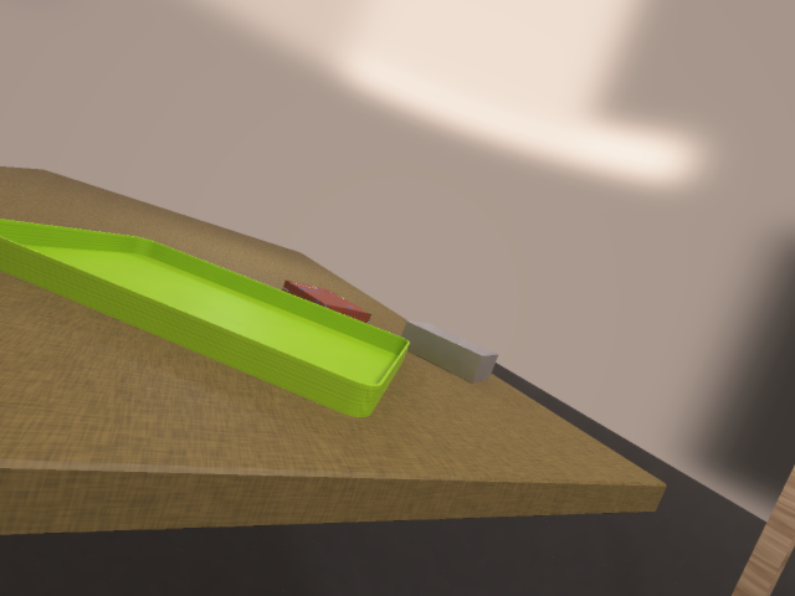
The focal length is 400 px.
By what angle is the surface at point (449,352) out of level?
90 deg

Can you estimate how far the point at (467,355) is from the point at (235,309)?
27.0 cm

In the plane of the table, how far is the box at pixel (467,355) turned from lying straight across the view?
33 deg

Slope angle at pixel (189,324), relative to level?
90 deg

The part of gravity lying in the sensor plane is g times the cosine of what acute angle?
5 deg

